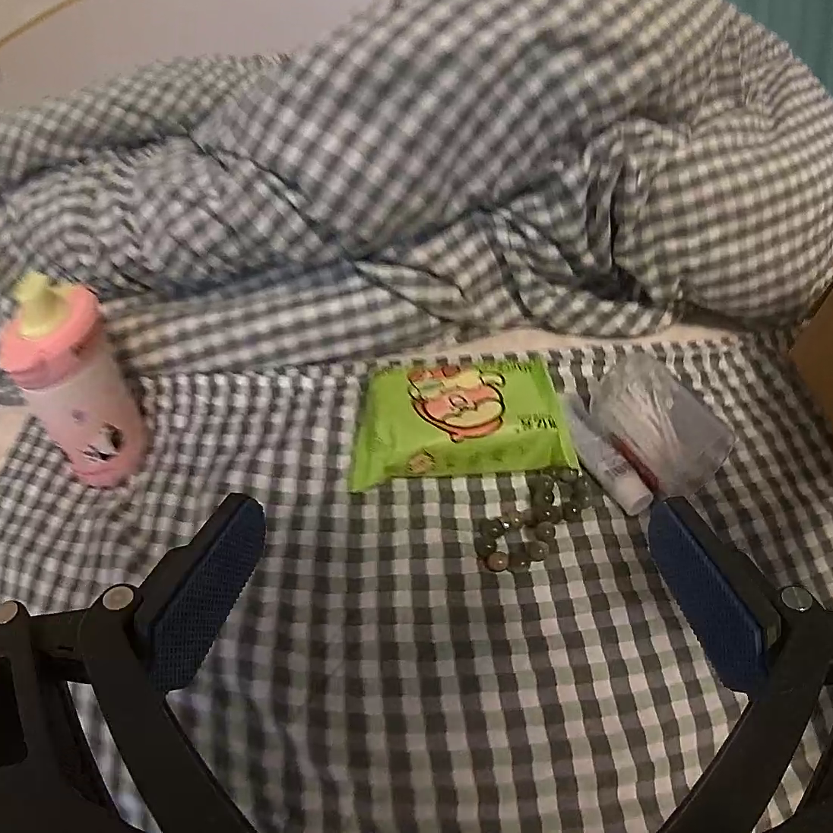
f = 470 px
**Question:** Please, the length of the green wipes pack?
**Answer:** approximately 0.131 m

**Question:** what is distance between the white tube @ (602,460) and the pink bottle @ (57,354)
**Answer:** approximately 0.353 m

